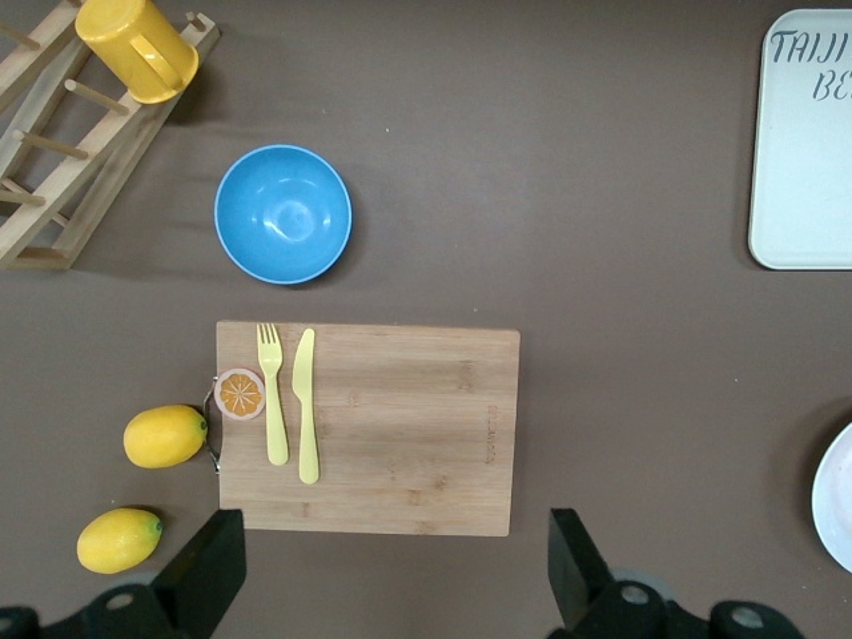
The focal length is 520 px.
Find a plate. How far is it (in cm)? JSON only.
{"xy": [832, 485], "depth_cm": 58.2}
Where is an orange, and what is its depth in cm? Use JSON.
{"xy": [237, 393], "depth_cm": 56.3}
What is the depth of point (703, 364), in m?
0.575
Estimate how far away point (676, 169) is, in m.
0.552
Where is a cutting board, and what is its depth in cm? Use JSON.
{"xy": [416, 402], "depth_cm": 56.9}
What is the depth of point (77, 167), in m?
0.479
